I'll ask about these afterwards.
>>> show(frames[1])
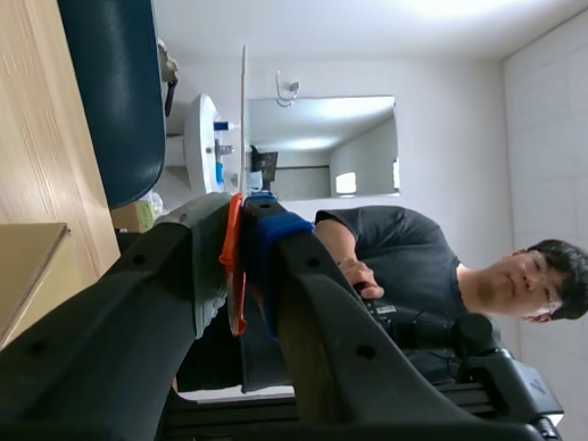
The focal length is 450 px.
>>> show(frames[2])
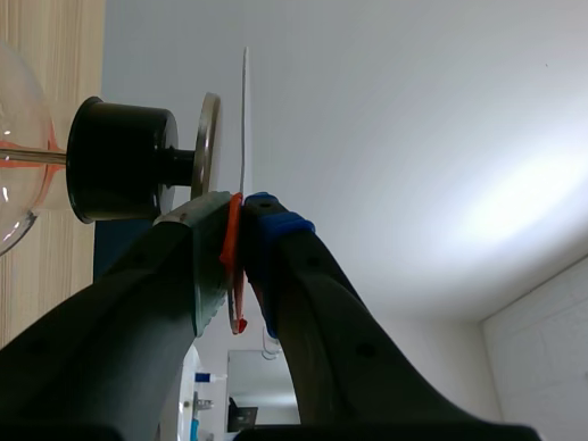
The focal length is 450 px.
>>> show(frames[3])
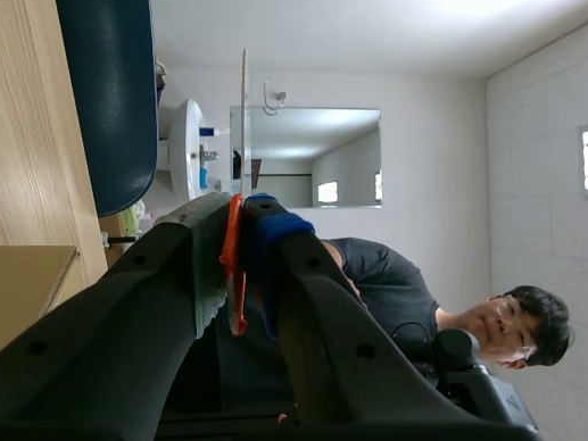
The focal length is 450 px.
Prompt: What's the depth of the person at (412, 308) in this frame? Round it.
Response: approx. 1.1 m

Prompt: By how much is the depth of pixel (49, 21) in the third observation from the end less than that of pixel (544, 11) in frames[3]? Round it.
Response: 1.5 m

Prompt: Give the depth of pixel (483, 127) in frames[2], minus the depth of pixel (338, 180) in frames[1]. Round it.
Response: -1.6 m

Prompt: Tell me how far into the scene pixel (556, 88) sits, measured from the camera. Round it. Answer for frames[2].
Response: approx. 1.2 m

